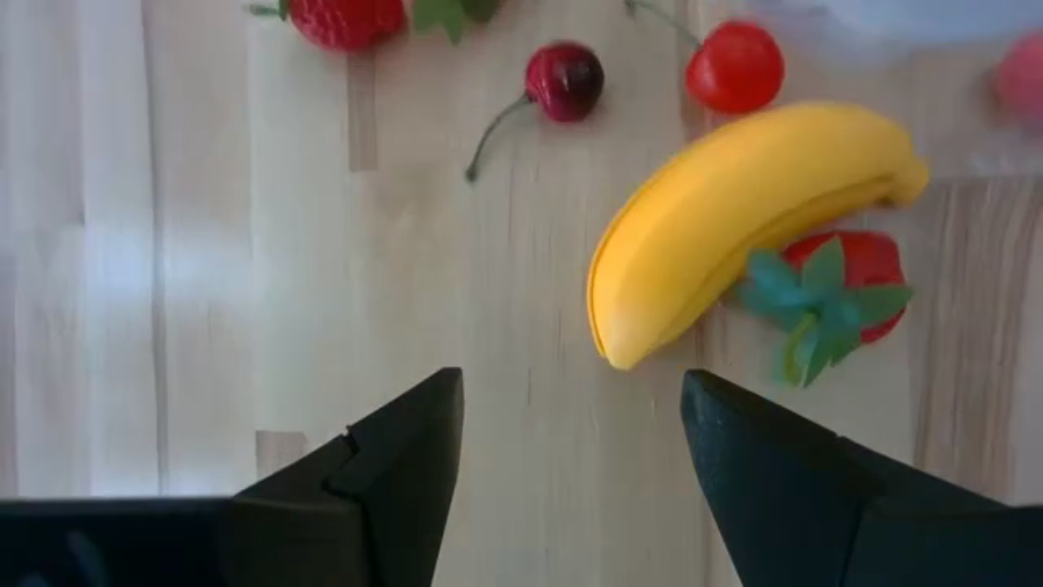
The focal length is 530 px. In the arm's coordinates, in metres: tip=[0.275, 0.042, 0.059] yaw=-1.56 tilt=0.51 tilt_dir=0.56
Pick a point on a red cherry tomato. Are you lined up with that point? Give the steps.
Red cherry tomato: pixel (737, 66)
Spot straight below the gripper: (611, 373)
Gap right in the picture ~ 0.038 m
Gap up in the picture ~ 0.083 m
Picture right, in the arm's axes = (cos(yaw), sin(yaw)) = (cos(-1.56), sin(-1.56)) = (0.011, -1.000)
Picture up, in the arm's axes = (-sin(yaw), cos(yaw)) = (1.000, 0.011)
Move = gap right * picture right + gap up * picture up = 0.038 * (0.011, -1.000) + 0.083 * (1.000, 0.011) = (0.083, -0.037) m
Target = tip + move = (0.275, 0.042) + (0.083, -0.037) = (0.358, 0.005) m
Length of the move = sqrt(0.083**2 + (-0.037)**2) = 0.091 m
Lined up (within 0.02 m)? 0.091 >= 0.02, so no
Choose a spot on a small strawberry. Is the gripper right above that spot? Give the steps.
Small strawberry: pixel (827, 291)
Spot straight below the gripper: (611, 373)
Gap right in the picture ~ 0.055 m
Gap up in the picture ~ 0.021 m
Picture right, in the arm's axes = (cos(yaw), sin(yaw)) = (cos(-1.56), sin(-1.56)) = (0.011, -1.000)
Picture up, in the arm's axes = (-sin(yaw), cos(yaw)) = (1.000, 0.011)
Move = gap right * picture right + gap up * picture up = 0.055 * (0.011, -1.000) + 0.021 * (1.000, 0.011) = (0.022, -0.055) m
Target = tip + move = (0.275, 0.042) + (0.022, -0.055) = (0.297, -0.013) m
Length of the move = sqrt(0.022**2 + (-0.055)**2) = 0.059 m
Lined up (within 0.02 m)? 0.059 >= 0.02, so no
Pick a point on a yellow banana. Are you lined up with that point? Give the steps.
Yellow banana: pixel (812, 160)
Spot straight below the gripper: (611, 373)
Gap right in the picture ~ 0.054 m
Gap up in the picture ~ 0.052 m
Picture right, in the arm's axes = (cos(yaw), sin(yaw)) = (cos(-1.56), sin(-1.56)) = (0.011, -1.000)
Picture up, in the arm's axes = (-sin(yaw), cos(yaw)) = (1.000, 0.011)
Move = gap right * picture right + gap up * picture up = 0.054 * (0.011, -1.000) + 0.052 * (1.000, 0.011) = (0.053, -0.053) m
Target = tip + move = (0.275, 0.042) + (0.053, -0.053) = (0.328, -0.011) m
Length of the move = sqrt(0.053**2 + (-0.053)**2) = 0.075 m
Lined up (within 0.02 m)? 0.075 >= 0.02, so no
